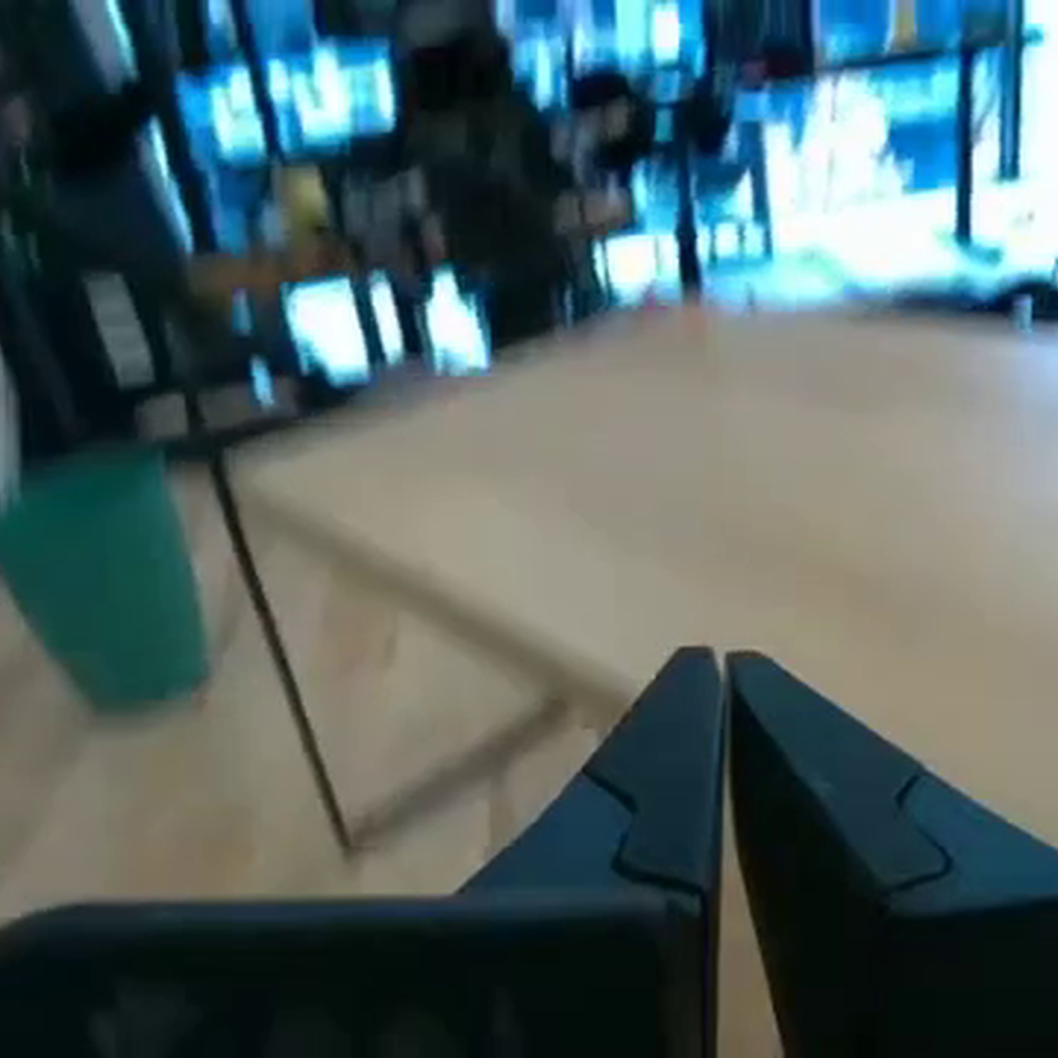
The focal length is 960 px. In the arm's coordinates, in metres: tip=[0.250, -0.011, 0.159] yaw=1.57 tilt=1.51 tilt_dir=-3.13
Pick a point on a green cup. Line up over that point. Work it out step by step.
Green cup: at (98, 571)
Where the gripper would land: (759, 854)
Error right in the image ≈ -0.252 m
Error up in the image ≈ 0.257 m
Image right, in the arm's axes = (cos(yaw), sin(yaw)) = (cos(1.57), sin(1.57)) = (0.001, 1.000)
Image up, in the arm's axes = (-sin(yaw), cos(yaw)) = (-1.000, 0.001)
Move = error right × image right + error up × image up = -0.252 × (0.001, 1.000) + 0.257 × (-1.000, 0.001) = (-0.257, -0.252) m
Goal = tip + move = (0.250, -0.011) + (-0.257, -0.252) = (-0.007, -0.263) m
Distance to move = √((-0.257)² + (-0.252)²) = 0.360 m
Already lined up (within 0.02 m)? 0.360 ≥ 0.02, so no
